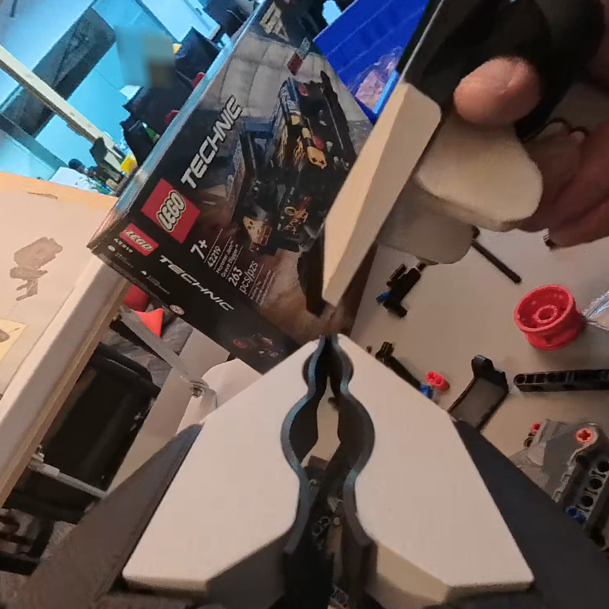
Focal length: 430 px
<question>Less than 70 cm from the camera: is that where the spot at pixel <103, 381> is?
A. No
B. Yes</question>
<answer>A</answer>
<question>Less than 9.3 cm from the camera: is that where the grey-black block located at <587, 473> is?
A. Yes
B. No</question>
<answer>B</answer>
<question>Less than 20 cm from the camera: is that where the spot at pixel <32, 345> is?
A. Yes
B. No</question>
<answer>B</answer>
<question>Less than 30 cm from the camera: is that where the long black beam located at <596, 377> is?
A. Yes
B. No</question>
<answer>A</answer>
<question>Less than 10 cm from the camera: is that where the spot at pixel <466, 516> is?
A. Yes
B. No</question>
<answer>A</answer>
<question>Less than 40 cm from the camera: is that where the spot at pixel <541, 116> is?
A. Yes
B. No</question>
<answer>A</answer>
